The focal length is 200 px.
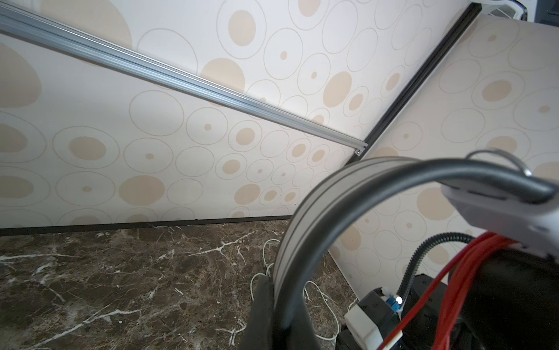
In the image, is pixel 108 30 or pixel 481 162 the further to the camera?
pixel 108 30

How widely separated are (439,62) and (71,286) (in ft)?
3.921

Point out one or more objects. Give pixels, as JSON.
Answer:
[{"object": "band", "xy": [297, 230]}]

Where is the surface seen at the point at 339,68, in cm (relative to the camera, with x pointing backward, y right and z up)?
(-56.2, 17.8, 28.5)

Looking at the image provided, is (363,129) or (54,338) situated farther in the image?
(363,129)

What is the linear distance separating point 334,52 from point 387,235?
65.2cm

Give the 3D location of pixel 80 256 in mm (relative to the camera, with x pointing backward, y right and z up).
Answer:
(-447, -452, -175)

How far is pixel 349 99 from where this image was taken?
660 millimetres

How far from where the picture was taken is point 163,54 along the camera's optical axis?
370mm

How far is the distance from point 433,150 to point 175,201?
2.913 feet

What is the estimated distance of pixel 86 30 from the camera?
0.309 metres

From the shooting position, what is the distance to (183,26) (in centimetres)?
35.7

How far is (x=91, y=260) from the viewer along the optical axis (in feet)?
1.483

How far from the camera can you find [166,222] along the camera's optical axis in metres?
0.615

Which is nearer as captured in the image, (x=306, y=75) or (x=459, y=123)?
(x=306, y=75)

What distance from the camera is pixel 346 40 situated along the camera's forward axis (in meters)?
0.517

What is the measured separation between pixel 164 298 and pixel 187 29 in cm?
54.7

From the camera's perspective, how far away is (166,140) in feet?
1.581
